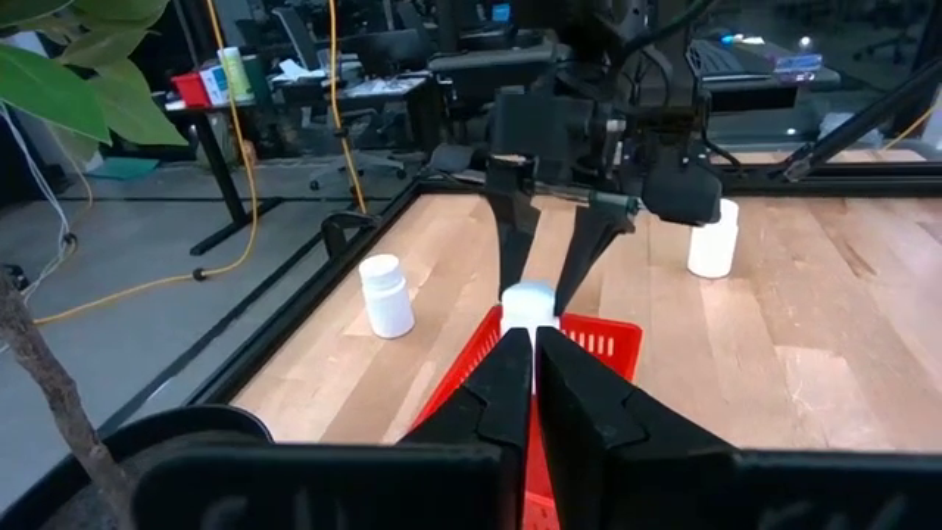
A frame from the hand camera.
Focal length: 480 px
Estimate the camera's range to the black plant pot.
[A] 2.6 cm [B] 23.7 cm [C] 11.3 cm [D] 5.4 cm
B
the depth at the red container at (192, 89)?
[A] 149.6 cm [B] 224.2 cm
B
